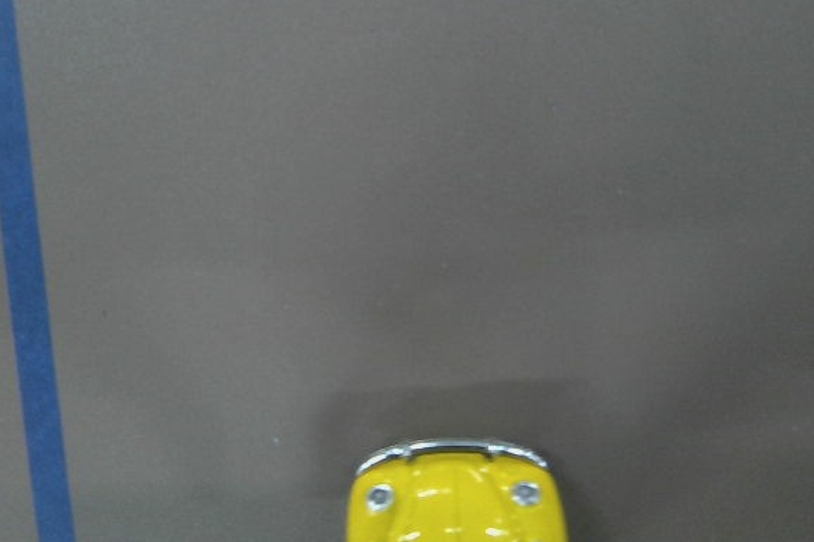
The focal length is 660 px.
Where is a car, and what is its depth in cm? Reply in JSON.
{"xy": [456, 520], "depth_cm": 13.9}
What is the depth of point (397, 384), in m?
0.161
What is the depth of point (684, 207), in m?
0.151
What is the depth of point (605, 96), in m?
0.150
